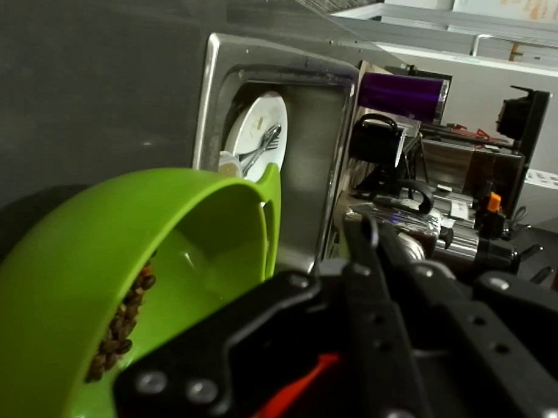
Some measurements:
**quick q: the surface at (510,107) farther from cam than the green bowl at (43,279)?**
Yep

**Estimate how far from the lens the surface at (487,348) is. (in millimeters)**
Roughly 88 mm

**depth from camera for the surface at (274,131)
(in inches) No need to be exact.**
Roughly 31 in

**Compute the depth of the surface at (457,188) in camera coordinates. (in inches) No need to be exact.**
Roughly 58 in

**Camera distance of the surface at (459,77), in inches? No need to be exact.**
Roughly 79 in

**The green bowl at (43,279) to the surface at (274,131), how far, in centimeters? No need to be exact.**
Roughly 66 cm

